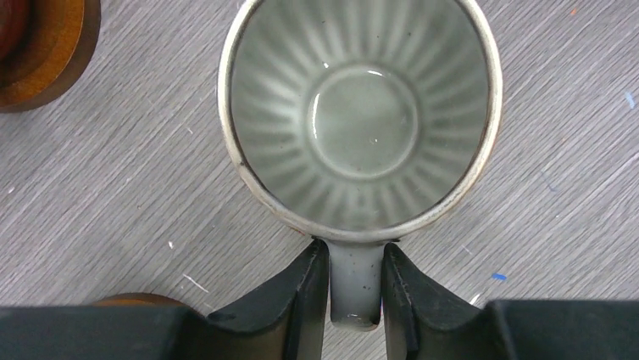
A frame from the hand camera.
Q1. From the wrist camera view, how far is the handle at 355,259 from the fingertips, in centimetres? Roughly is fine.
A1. My estimate: 3 cm.

